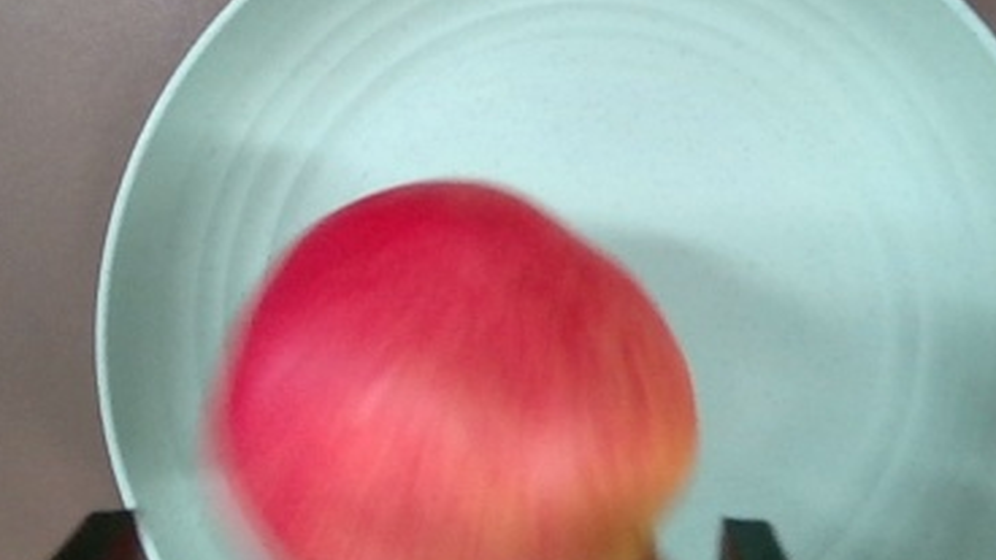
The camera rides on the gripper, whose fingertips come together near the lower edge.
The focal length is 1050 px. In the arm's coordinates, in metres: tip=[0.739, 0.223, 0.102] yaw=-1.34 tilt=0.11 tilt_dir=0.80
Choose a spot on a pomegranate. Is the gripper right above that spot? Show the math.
Pomegranate: pixel (461, 423)
Going straight down, the gripper lands at: (457, 483)
Gap right in the image: about 0.001 m
Gap up in the image: about 0.011 m
Image right, in the arm's axes = (cos(yaw), sin(yaw)) = (cos(-1.34), sin(-1.34)) = (0.229, -0.973)
Image up, in the arm's axes = (-sin(yaw), cos(yaw)) = (0.973, 0.229)
Move = gap right * image right + gap up * image up = 0.001 * (0.229, -0.973) + 0.011 * (0.973, 0.229) = (0.011, 0.002) m
New position = tip + move = (0.739, 0.223) + (0.011, 0.002) = (0.750, 0.225) m
Length of the move = sqrt(0.011^2 + 0.002^2) = 0.011 m
Lined up (within 0.02 m)? 0.011 < 0.02, so yes
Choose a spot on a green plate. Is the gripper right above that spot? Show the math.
Green plate: pixel (880, 166)
Going straight down, the gripper lands at: (457, 483)
Gap right in the image: about 0.098 m
Gap up in the image: about 0.056 m
Image right, in the arm's axes = (cos(yaw), sin(yaw)) = (cos(-1.34), sin(-1.34)) = (0.229, -0.973)
Image up, in the arm's axes = (-sin(yaw), cos(yaw)) = (0.973, 0.229)
Move = gap right * image right + gap up * image up = 0.098 * (0.229, -0.973) + 0.056 * (0.973, 0.229) = (0.077, -0.083) m
New position = tip + move = (0.739, 0.223) + (0.077, -0.083) = (0.816, 0.140) m
Length of the move = sqrt(0.077^2 + (-0.083)^2) = 0.113 m
Lined up (within 0.02 m)? 0.113 >= 0.02, so no
